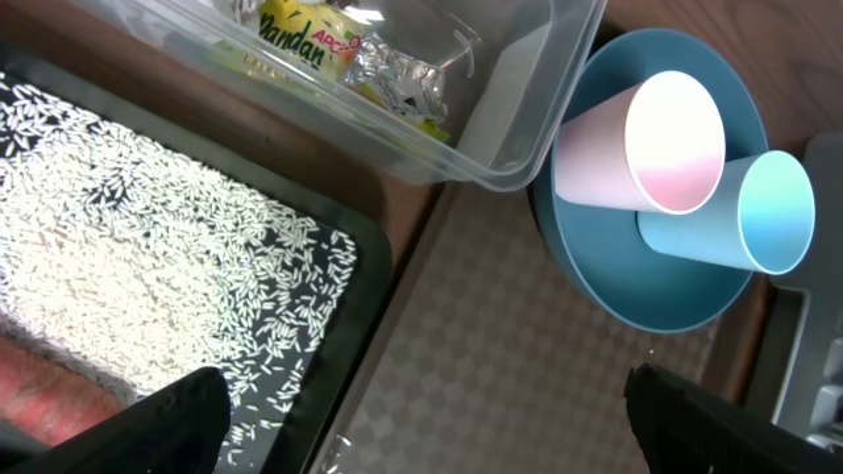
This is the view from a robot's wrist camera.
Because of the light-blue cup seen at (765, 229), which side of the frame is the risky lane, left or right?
right
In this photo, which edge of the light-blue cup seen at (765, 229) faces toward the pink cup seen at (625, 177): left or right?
left
